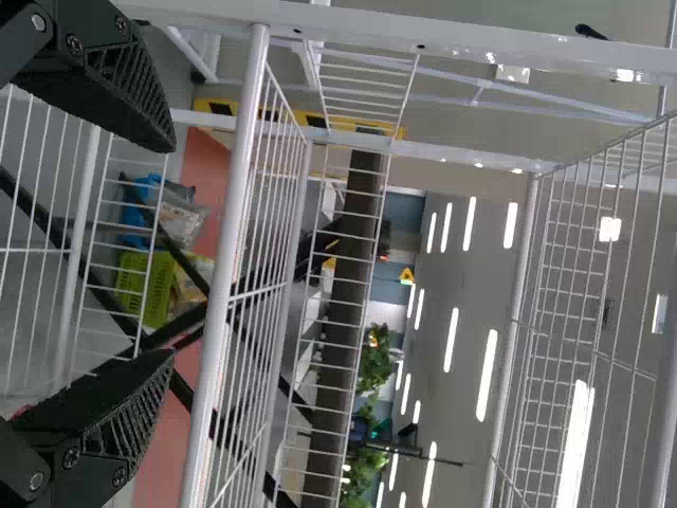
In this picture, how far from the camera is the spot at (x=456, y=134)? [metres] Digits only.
1.49
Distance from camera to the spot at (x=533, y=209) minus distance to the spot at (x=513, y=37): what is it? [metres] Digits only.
0.26
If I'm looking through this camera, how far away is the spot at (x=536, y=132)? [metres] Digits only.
1.46
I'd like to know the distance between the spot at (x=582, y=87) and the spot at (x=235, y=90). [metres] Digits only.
1.26
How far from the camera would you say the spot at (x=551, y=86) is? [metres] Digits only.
1.47
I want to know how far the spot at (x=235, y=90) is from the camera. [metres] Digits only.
1.56
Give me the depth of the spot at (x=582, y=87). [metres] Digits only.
1.46
